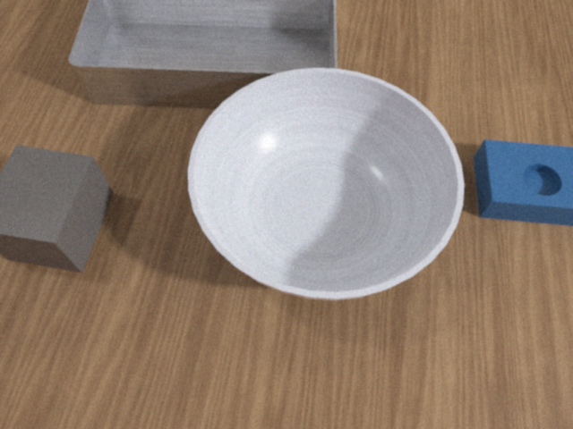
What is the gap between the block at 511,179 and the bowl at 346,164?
Approximately 3.3 centimetres
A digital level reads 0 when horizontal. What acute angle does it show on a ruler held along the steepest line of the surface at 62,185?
Approximately 0 deg
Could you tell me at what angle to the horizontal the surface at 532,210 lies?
Approximately 90 deg
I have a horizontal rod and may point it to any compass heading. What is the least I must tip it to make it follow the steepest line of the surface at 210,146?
Approximately 71 deg
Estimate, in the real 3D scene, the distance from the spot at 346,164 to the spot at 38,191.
Approximately 17.8 centimetres
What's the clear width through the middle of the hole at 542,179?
Approximately 2.2 centimetres
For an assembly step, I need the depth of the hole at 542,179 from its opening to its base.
Approximately 0.7 centimetres
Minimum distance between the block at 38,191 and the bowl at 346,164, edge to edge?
Approximately 5.6 centimetres
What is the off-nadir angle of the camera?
Approximately 29 deg
